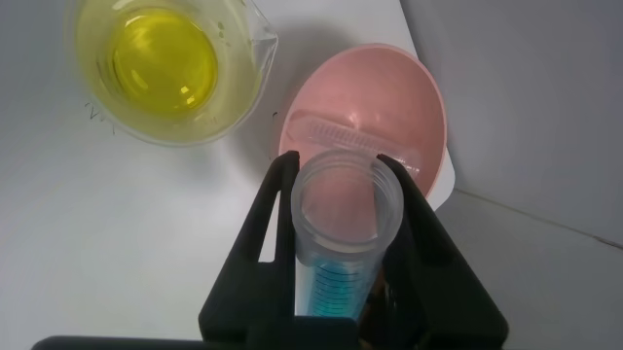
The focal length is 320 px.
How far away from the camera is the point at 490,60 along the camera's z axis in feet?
0.86

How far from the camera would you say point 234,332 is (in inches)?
2.52

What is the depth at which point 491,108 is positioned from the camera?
0.29 metres

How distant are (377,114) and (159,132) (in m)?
0.18

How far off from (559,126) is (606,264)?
0.15 meters

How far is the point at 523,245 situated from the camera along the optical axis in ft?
1.21

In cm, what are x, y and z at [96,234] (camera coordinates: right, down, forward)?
(-15.5, 4.1, 22.8)

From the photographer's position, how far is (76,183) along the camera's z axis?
8.45 inches

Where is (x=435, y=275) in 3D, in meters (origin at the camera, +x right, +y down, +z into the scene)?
(0.031, 0.023, 0.076)

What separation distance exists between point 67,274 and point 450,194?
0.42 meters

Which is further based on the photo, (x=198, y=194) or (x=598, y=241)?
(x=598, y=241)

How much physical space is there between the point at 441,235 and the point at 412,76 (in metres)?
0.19

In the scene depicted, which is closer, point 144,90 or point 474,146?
point 144,90

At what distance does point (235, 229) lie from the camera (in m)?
0.28

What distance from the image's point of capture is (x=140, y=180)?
23.3 centimetres

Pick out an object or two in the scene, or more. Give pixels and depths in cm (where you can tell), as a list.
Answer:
- pink bowl (409,98): 26.0 cm
- beaker (165,73)
- blue tube (344,228)

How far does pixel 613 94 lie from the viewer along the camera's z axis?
208 millimetres

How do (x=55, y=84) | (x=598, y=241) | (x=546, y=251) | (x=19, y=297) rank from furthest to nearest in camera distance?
(x=546, y=251) → (x=598, y=241) → (x=19, y=297) → (x=55, y=84)
